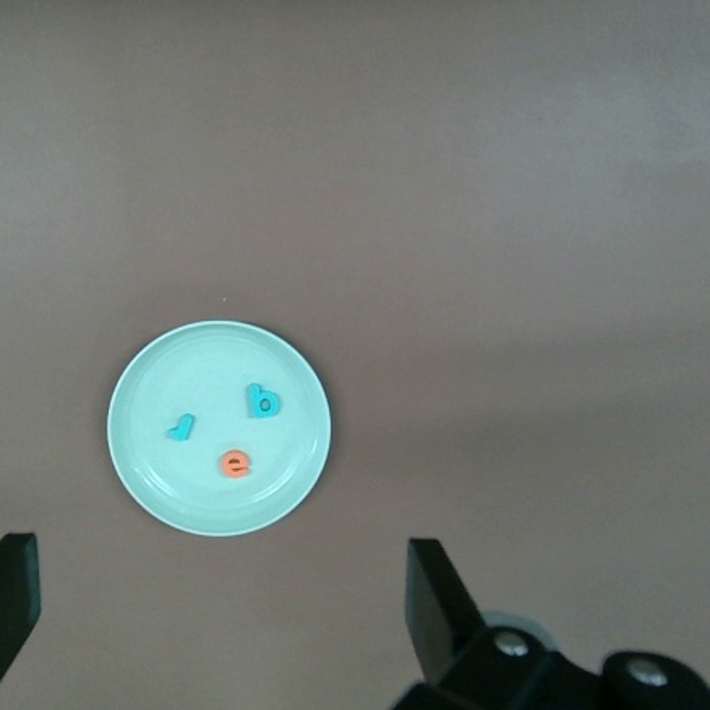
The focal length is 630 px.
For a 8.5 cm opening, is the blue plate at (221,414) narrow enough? No
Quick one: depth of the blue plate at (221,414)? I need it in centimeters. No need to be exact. About 58 cm
